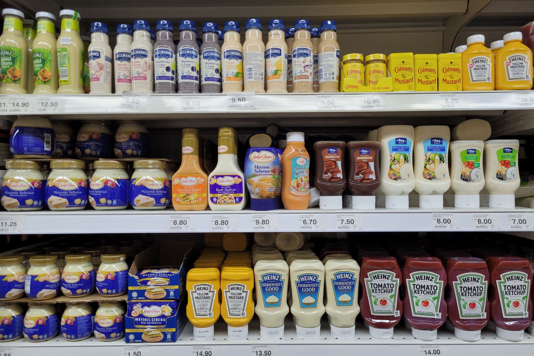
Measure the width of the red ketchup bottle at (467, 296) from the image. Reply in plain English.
Just about 3.6 inches.

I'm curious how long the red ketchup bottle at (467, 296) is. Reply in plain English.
Maybe 7.4 inches.

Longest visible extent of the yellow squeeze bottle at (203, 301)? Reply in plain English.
Somewhere around 6.5 inches.

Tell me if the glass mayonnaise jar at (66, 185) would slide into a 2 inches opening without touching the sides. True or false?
False.

